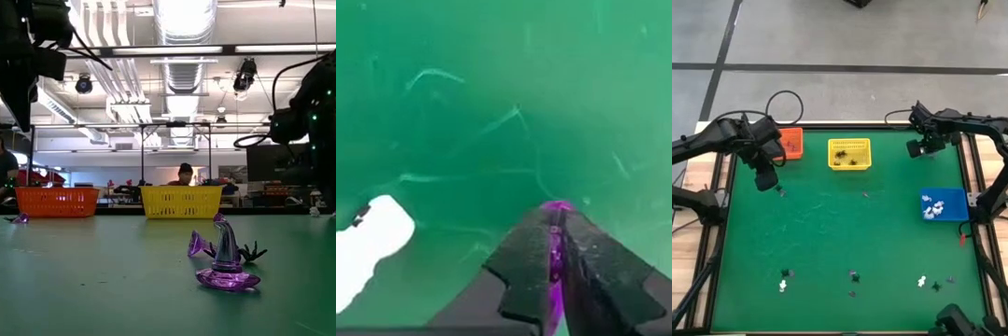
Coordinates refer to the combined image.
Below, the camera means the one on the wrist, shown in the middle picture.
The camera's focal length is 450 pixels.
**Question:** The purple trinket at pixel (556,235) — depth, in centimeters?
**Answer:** 9.4 cm

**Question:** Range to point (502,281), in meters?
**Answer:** 0.072 m

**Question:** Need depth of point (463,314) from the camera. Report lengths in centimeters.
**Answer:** 6.2 cm

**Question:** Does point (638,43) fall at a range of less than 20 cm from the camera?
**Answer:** yes

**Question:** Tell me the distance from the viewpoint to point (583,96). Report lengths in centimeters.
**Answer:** 11.4 cm

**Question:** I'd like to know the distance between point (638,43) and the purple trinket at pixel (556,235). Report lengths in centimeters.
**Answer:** 5.5 cm

